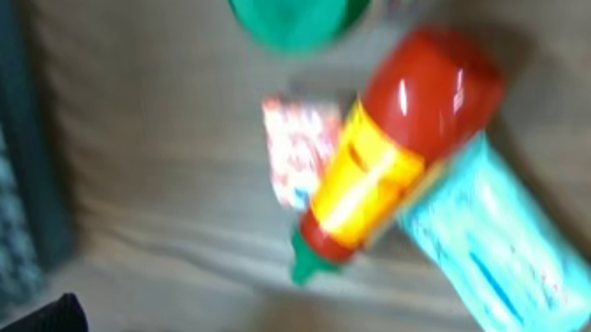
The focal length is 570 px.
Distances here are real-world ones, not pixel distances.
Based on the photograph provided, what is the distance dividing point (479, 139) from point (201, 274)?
0.947 ft

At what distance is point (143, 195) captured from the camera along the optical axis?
503 mm

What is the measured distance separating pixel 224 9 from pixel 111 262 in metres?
0.302

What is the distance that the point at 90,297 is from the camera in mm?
621

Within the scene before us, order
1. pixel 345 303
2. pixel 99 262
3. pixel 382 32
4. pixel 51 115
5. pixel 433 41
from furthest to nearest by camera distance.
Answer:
pixel 99 262 → pixel 51 115 → pixel 345 303 → pixel 382 32 → pixel 433 41

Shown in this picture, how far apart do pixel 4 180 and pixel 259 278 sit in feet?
0.777

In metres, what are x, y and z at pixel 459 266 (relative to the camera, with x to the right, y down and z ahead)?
(0.095, 0.057, 0.324)

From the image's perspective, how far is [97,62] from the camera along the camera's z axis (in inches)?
18.41

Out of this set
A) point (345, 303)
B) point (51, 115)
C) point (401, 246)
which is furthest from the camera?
point (51, 115)

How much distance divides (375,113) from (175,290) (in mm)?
326

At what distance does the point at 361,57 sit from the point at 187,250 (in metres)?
0.249

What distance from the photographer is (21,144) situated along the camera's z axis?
52.6cm

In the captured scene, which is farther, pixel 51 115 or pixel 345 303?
pixel 51 115

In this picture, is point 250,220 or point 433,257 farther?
point 250,220

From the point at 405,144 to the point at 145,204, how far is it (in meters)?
0.297

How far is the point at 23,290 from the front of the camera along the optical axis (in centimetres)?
54.7

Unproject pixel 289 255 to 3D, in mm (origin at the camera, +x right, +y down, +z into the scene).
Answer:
(-3, 66, 436)

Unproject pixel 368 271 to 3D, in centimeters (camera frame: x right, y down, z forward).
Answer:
(5.2, 7.3, 39.9)

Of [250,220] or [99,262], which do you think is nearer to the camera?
[250,220]

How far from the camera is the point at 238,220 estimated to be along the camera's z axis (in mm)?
451

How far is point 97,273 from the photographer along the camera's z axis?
1.947ft

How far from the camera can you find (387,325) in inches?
16.16

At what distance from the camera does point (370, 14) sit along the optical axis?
26.3 cm
